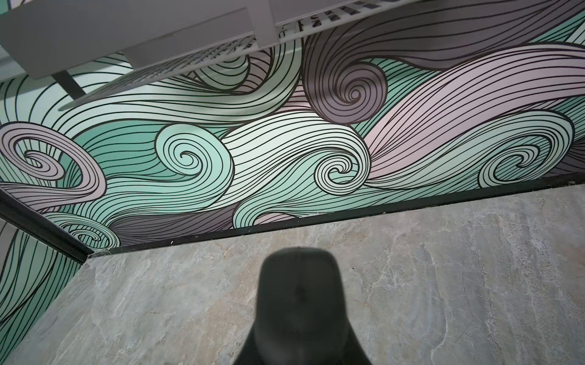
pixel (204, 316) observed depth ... 36.0 cm
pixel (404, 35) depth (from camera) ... 28.0 cm
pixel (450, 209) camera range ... 39.4 cm
